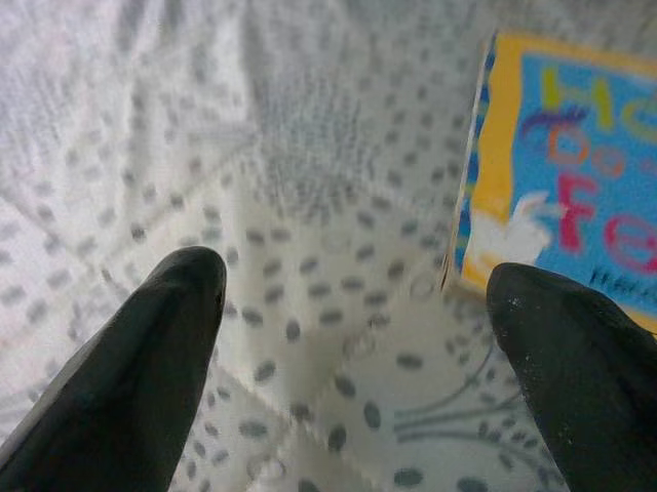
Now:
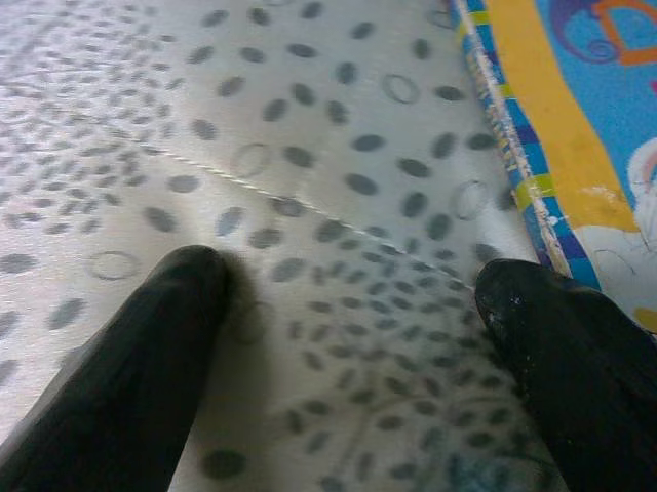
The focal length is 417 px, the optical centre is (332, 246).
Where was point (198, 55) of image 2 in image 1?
[424, 140]
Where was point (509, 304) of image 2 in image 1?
on the gripper
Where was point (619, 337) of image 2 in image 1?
on the gripper
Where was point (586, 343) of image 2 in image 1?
on the gripper
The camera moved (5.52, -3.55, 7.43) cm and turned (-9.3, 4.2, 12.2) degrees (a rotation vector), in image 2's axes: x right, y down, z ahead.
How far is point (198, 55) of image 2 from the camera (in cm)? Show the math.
In image 1: (424, 140)
Lens distortion: small
Corrected for the turn = (424, 140) rotated by (9.3, -4.2, -12.2) degrees = (364, 51)
Shift in x = 364 - 198 = 166 px
Pixels from centre = 364 - 332 = 32 px
Depth = (focal length * move right - pixels from centre * move ahead) / shift = (417 * 5.52 - 32 * 7.43) / 166 = (2301.84 - 237.76) / 166 = 2064.08 / 166 = 12.4 cm
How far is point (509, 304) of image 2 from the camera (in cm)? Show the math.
In image 1: it moves with the camera, so can't triangulate
Depth by eye ~ 8.4 cm
